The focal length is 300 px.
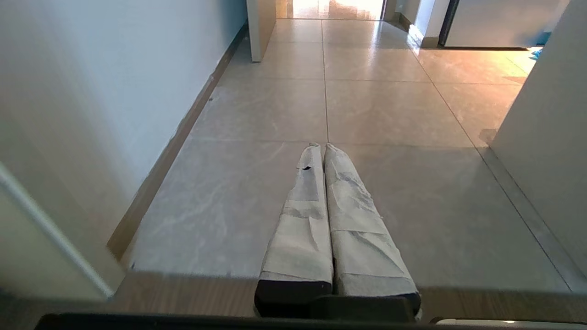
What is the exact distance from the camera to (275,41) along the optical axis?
7.266ft

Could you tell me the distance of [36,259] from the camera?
649 millimetres

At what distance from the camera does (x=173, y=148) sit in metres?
1.159

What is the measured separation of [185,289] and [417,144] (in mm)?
1026

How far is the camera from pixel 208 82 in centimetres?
154.8

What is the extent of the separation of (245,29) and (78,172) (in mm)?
1993

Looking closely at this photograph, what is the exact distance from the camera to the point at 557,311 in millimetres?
733

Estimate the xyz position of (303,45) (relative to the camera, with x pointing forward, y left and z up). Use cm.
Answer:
(214.6, -8.1, 90.3)

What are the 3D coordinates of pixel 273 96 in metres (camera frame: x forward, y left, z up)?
(1.552, 0.100, 0.381)

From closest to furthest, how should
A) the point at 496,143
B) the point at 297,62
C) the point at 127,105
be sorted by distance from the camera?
the point at 127,105 < the point at 496,143 < the point at 297,62

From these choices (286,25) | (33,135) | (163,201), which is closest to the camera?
(33,135)

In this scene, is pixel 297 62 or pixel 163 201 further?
pixel 297 62

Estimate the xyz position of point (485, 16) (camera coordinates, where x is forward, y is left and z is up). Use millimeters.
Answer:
(1938, -1278, 1012)

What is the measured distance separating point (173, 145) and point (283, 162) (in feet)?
1.434

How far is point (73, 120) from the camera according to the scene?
2.211 feet

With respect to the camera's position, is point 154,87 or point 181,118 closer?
point 154,87

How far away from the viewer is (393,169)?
1129 mm

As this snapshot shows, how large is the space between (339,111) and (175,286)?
104.3cm

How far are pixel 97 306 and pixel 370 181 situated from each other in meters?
0.887

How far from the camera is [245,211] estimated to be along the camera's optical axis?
3.187ft

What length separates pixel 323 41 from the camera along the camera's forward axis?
2.214 m

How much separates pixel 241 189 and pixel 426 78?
1.335 metres

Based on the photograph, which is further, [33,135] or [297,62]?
[297,62]
